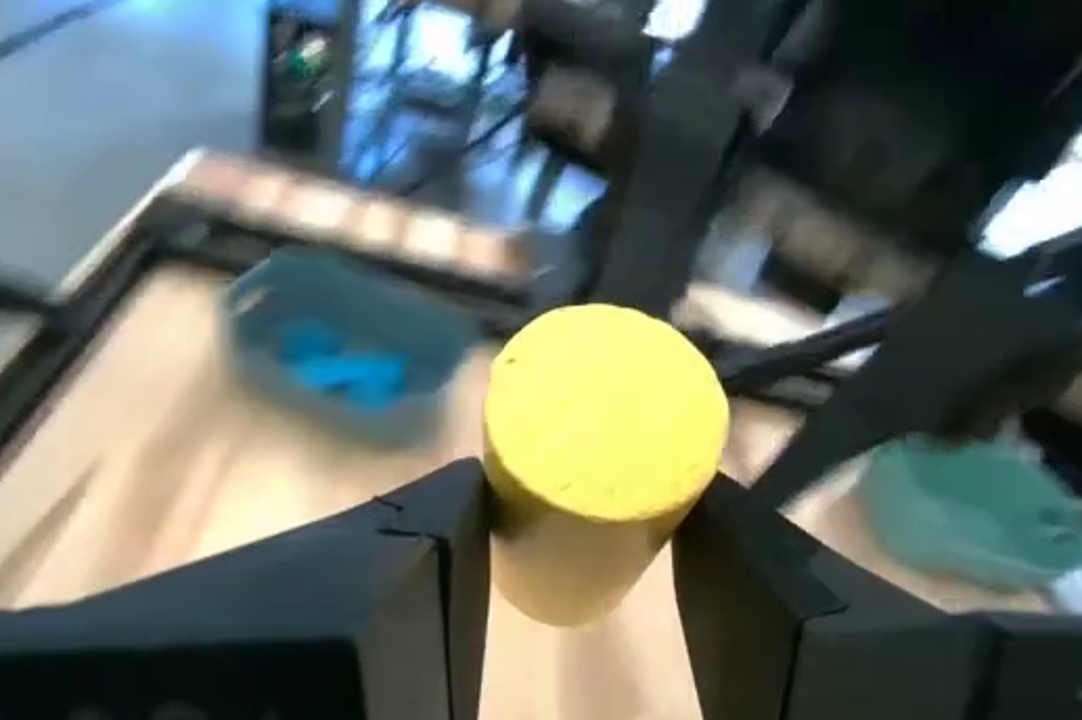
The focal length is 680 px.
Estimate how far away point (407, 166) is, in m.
2.394
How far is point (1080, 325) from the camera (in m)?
0.119
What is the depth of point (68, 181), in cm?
196.4
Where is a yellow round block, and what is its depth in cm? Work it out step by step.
Location: (603, 394)
Endpoints: (486, 465), (716, 465)
Size in pixels = 716 - 486 = 230 px
Actual size ~ 2.7 cm
Depth = focal length * actual size / size in pixels = 680 * 2.7 / 230 = 8.0 cm
